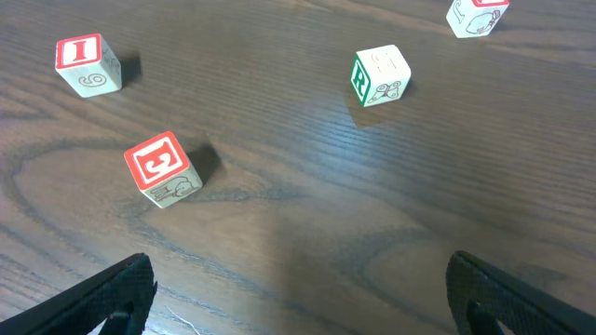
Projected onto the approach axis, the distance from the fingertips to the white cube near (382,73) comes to 14 centimetres.
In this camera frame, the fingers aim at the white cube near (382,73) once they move up.
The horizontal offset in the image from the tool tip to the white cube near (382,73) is 6 centimetres right.
